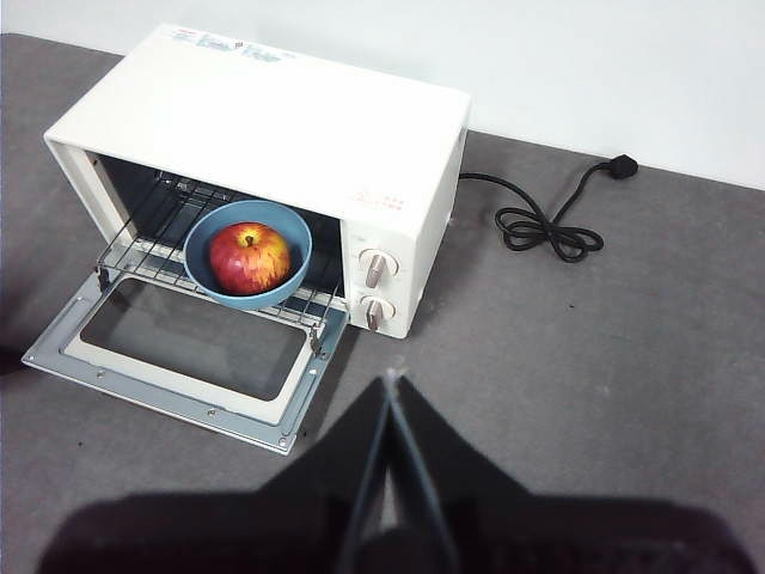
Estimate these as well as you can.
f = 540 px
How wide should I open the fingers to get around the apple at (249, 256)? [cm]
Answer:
7.4 cm.
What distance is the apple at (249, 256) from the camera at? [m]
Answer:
0.495 m.
